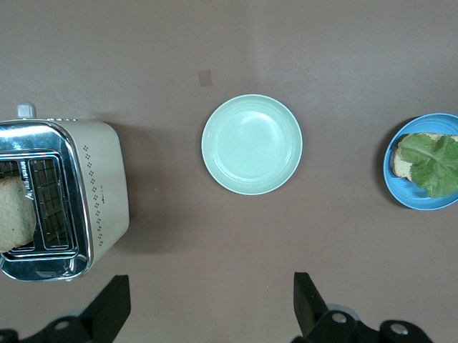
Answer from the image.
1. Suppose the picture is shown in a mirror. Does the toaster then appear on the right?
Yes
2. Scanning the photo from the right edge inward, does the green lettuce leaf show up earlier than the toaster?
Yes
